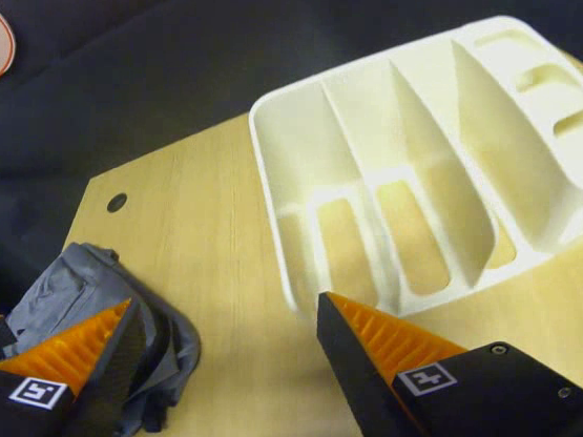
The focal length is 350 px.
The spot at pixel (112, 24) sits 41.4 centimetres from the camera.
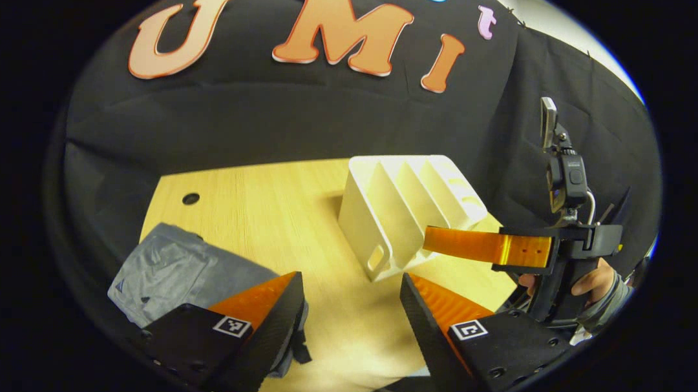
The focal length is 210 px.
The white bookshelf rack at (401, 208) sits 43.3 centimetres from the camera.
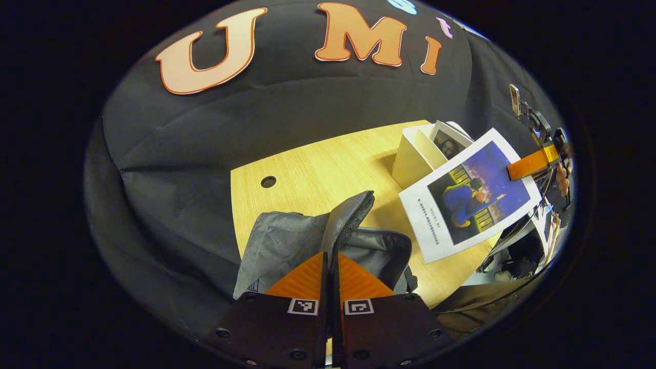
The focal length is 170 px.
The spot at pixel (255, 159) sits 61.9 centimetres from the camera.
